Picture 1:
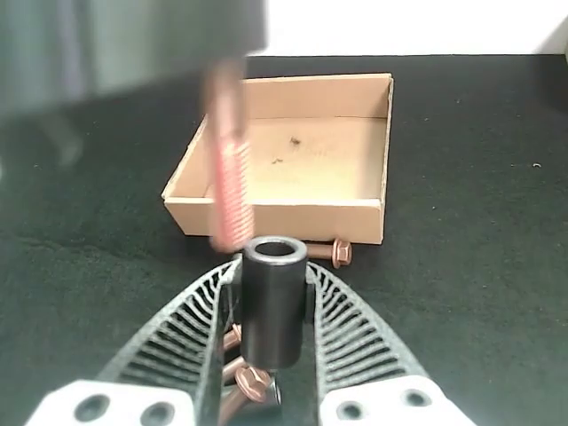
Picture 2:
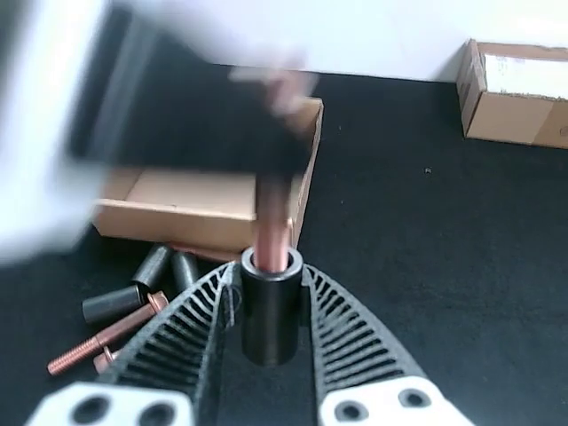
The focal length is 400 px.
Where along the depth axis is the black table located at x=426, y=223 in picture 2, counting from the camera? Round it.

0.33 m

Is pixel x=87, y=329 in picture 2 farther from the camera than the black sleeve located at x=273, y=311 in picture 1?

yes

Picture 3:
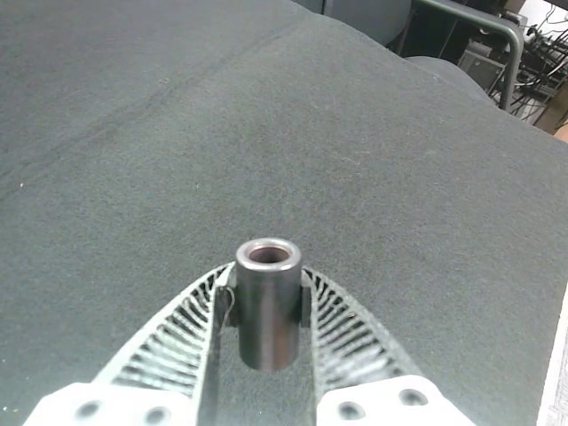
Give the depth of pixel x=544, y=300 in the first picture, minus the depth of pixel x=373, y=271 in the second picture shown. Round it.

-0.05 m

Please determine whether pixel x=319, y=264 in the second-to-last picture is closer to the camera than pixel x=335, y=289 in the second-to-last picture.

no

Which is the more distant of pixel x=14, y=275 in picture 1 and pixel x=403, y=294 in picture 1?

pixel x=14, y=275 in picture 1

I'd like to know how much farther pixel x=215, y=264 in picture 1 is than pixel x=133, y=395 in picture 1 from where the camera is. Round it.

0.24 m

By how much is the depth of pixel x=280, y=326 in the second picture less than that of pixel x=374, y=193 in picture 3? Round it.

0.16 m

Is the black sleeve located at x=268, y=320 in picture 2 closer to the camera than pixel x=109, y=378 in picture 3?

no

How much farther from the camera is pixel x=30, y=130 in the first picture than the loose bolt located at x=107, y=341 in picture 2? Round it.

0.27 m

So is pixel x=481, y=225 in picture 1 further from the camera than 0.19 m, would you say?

yes

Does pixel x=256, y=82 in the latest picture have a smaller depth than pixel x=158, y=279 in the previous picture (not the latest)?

no

